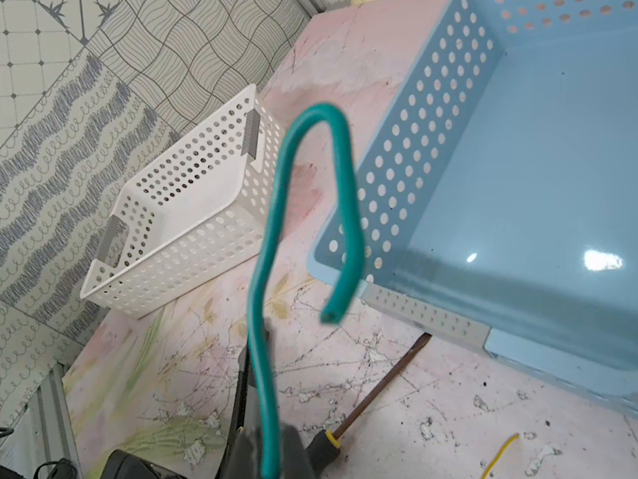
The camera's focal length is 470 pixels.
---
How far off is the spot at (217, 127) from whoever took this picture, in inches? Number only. 24.8
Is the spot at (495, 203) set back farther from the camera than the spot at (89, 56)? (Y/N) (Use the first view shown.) N.
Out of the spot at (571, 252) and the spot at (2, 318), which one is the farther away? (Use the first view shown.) spot at (2, 318)
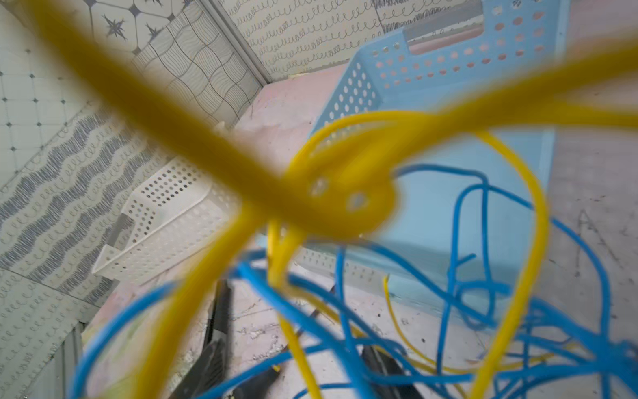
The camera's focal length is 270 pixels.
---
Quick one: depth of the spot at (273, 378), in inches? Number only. 10.0
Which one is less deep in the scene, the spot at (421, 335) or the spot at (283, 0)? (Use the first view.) spot at (421, 335)
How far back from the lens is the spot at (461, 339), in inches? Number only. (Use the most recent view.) 8.3
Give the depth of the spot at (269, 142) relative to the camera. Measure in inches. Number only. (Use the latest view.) 21.3
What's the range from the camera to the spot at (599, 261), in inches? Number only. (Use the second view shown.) 7.9
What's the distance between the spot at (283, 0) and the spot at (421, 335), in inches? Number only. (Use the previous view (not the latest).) 26.4
